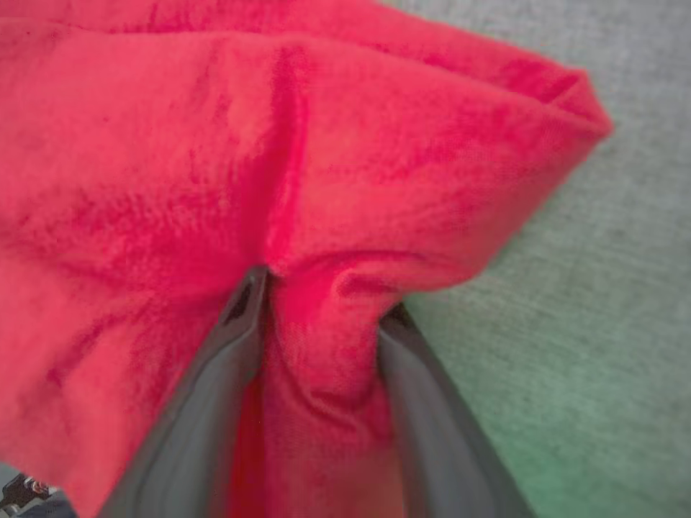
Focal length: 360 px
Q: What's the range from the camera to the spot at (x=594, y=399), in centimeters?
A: 8.2 centimeters.
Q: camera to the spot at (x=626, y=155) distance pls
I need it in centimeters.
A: 7.7 centimeters.
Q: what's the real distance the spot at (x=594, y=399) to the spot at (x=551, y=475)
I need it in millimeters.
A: 21 millimeters.
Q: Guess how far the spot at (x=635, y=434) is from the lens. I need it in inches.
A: 3.1 inches.
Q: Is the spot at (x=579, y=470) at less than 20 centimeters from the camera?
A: Yes.
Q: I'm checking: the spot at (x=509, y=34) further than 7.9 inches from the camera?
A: No.
